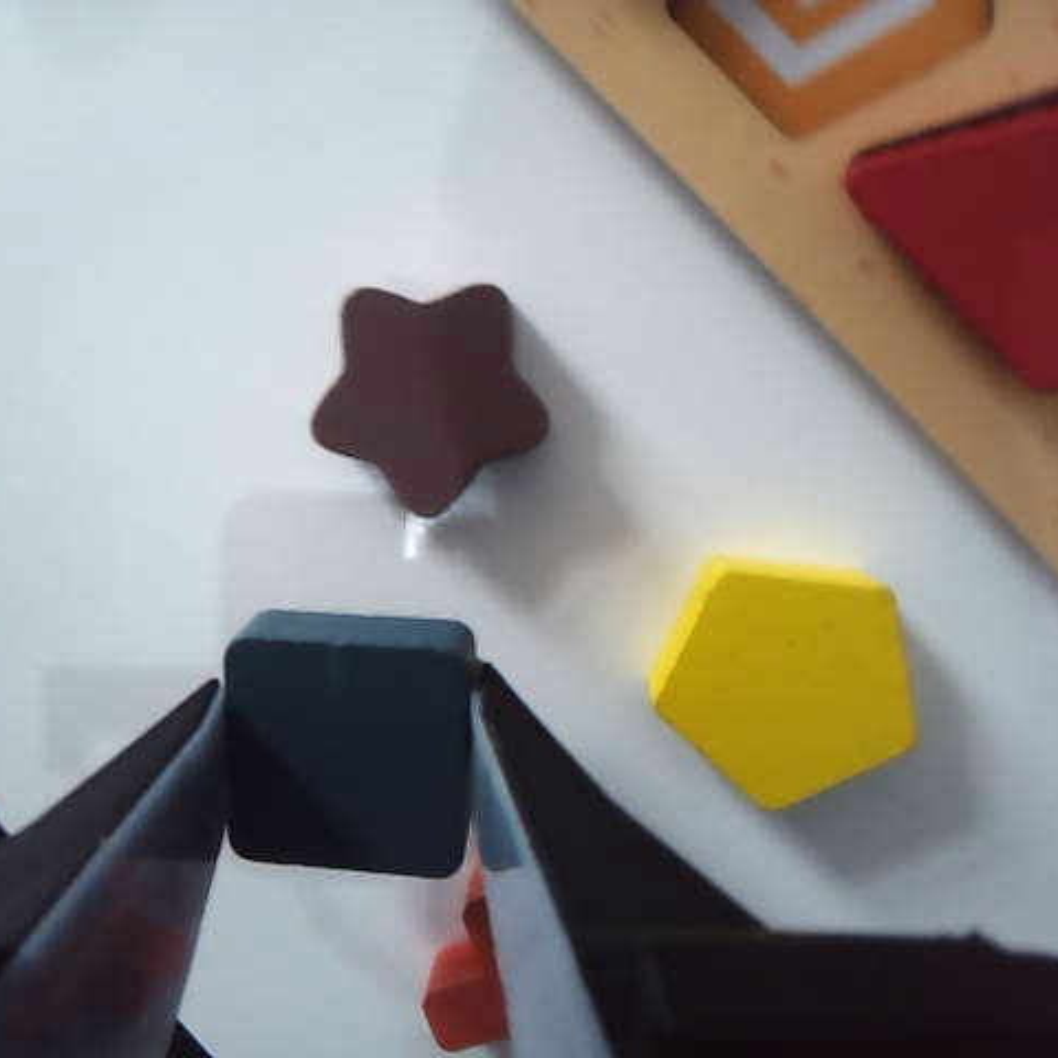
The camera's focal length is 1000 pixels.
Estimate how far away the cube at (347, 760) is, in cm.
11.5
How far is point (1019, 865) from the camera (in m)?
0.148
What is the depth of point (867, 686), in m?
0.139
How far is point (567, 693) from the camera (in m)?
0.161
